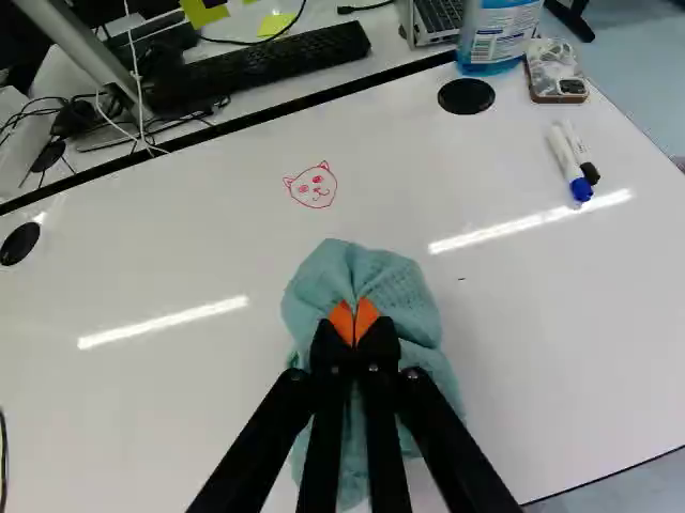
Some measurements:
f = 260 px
Do you see a keyboard anywhere? (Y/N) Y
Tell me the distance from the camera to point x=275, y=274. No need to be exact. Reply in plain English. About 342 mm.
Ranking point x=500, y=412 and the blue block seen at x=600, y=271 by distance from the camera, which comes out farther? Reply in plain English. This photo doesn't show any blue block.
